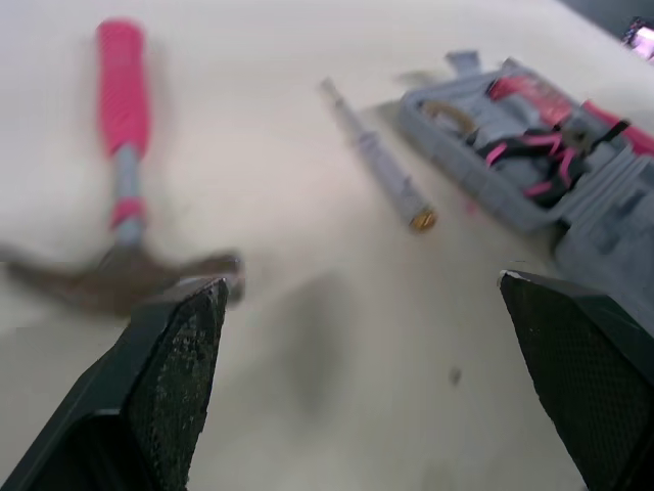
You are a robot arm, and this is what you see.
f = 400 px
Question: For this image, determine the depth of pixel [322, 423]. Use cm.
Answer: ~13.4 cm

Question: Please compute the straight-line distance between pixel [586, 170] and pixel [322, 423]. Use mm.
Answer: ~257 mm

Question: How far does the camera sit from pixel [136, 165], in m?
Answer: ~0.173 m

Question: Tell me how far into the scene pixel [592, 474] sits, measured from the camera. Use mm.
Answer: ~68 mm

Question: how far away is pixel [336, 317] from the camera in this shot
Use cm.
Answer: ~16.4 cm

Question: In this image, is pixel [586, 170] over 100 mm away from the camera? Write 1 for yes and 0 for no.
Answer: 1

